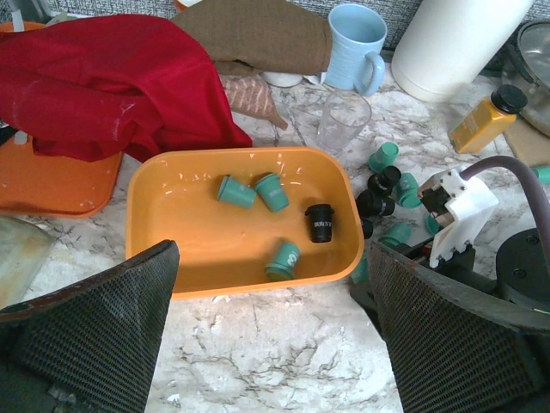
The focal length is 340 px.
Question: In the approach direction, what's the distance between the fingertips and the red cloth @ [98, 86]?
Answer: around 0.267 m

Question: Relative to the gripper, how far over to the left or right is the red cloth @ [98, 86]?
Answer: 0.195 m left

